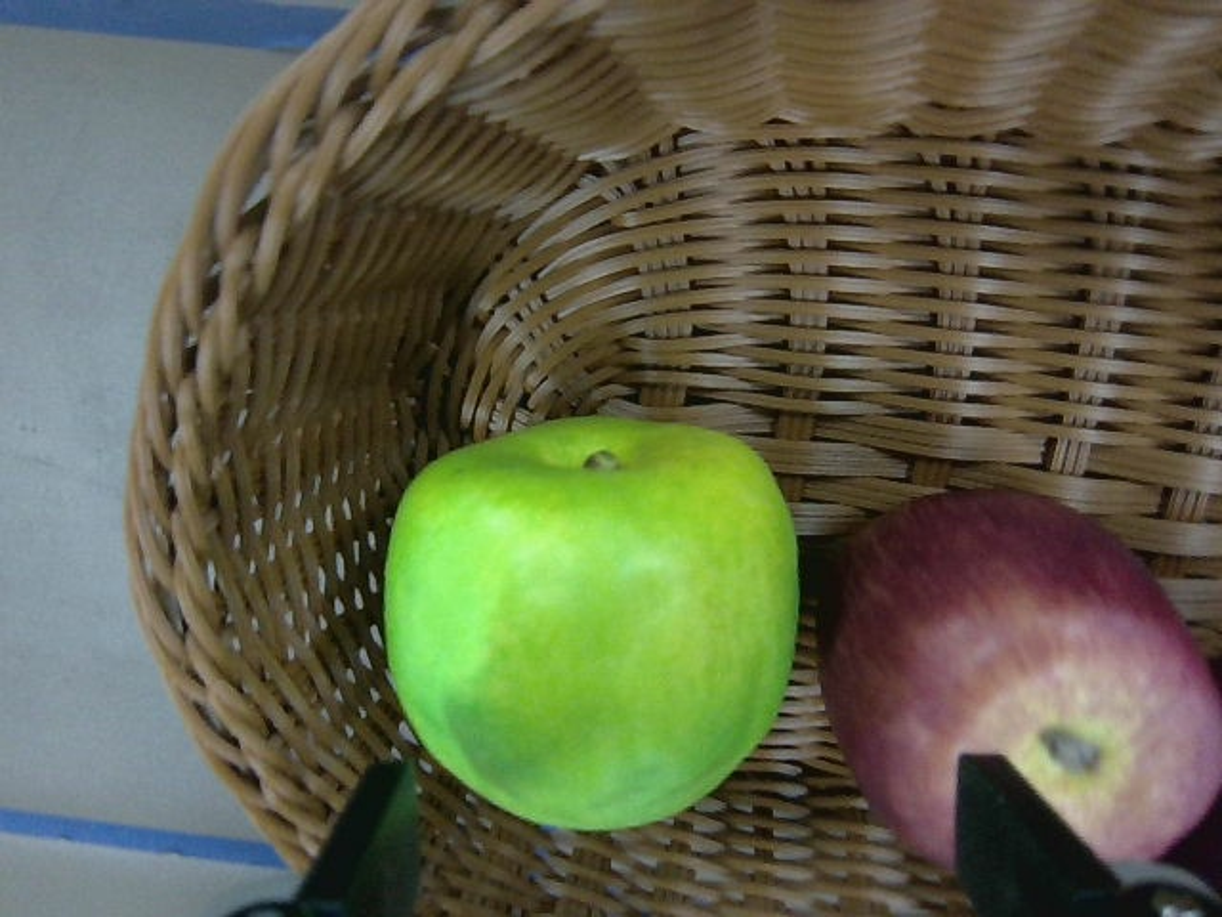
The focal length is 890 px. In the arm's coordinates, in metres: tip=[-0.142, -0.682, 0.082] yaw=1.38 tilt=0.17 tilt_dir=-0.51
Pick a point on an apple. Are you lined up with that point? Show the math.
Apple: at (592, 572)
Going straight down, the gripper lands at: (680, 768)
Error right in the picture ~ -0.014 m
Error up in the picture ~ 0.038 m
Picture right, in the arm's axes = (cos(yaw), sin(yaw)) = (cos(1.38), sin(1.38)) = (0.190, 0.982)
Picture up, in the arm's axes = (-sin(yaw), cos(yaw)) = (-0.982, 0.190)
Move = error right * picture right + error up * picture up = -0.014 * (0.190, 0.982) + 0.038 * (-0.982, 0.190) = (-0.040, -0.007) m
New position = tip + move = (-0.142, -0.682) + (-0.040, -0.007) = (-0.182, -0.689) m
Length of the move = sqrt((-0.040)**2 + (-0.007)**2) = 0.041 m
Lined up (within 0.02 m)? 0.041 >= 0.02, so no
